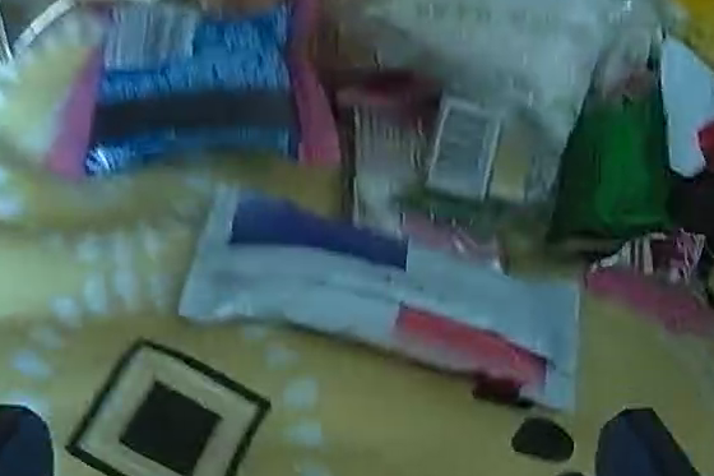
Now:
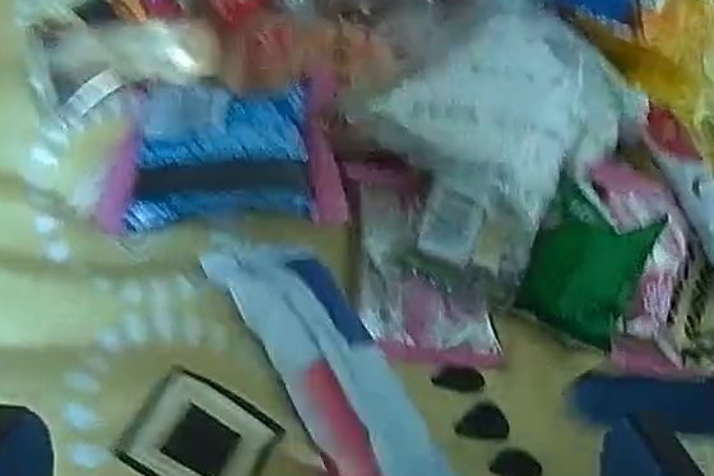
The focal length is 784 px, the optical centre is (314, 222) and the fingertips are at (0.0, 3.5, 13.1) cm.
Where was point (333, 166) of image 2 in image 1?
[321, 94]
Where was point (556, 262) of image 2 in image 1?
[587, 187]
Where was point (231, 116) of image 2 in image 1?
[203, 41]
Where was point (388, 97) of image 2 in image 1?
out of view
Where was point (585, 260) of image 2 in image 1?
[620, 187]
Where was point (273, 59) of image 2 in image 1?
out of view
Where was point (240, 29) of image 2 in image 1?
out of view
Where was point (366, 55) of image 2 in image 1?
out of view
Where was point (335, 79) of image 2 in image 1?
out of view
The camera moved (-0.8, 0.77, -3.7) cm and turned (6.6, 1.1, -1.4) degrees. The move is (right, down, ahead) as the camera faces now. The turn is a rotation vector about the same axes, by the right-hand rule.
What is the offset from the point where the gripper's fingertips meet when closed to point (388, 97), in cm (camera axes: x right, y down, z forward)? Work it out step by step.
Same point in image 1: out of view, so can't triangulate
Depth: about 27.7 cm
Right of the camera = (x - centre x) * depth / focal length = (388 - 314) * 27.7 / 784 = 2.6 cm
Down from the camera = (y - centre y) * depth / focal length = (97 - 222) * 27.7 / 784 = -4.4 cm
From the fingertips = (right, down, depth) - fingertips = (2.6, -4.4, 27.7) - (0.0, 3.5, 13.1) = (2.6, -7.9, 14.6) cm
Between the fingers? no
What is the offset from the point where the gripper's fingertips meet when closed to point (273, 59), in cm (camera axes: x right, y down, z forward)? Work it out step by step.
Same point in image 1: out of view, so can't triangulate
Depth: about 29.1 cm
Right of the camera = (x - centre x) * depth / focal length = (273 - 314) * 29.1 / 784 = -1.5 cm
Down from the camera = (y - centre y) * depth / focal length = (59 - 222) * 29.1 / 784 = -6.1 cm
From the fingertips = (right, down, depth) - fingertips = (-1.5, -6.1, 29.1) - (0.0, 3.5, 13.1) = (-1.5, -9.6, 16.0) cm
Between the fingers? no
